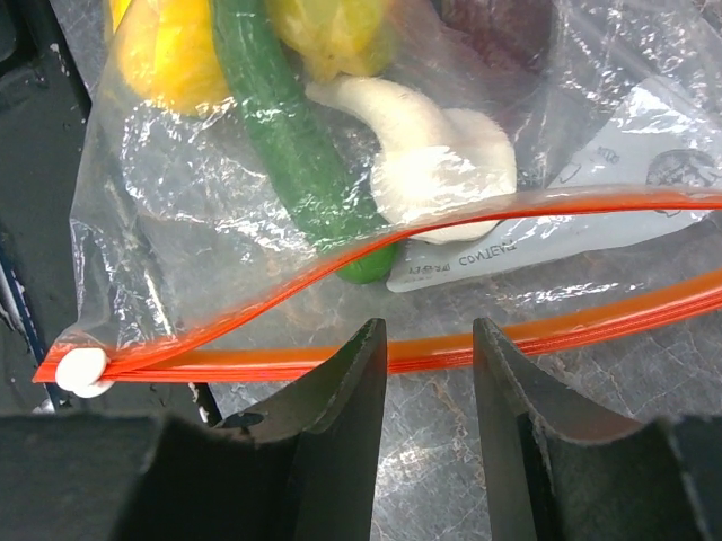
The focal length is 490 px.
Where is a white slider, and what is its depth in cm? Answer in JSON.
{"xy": [81, 370], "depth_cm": 16.0}
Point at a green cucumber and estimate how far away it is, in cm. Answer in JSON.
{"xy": [297, 147], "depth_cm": 17.8}
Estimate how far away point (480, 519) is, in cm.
20.0
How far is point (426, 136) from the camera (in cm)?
18.6
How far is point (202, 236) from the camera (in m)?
0.186
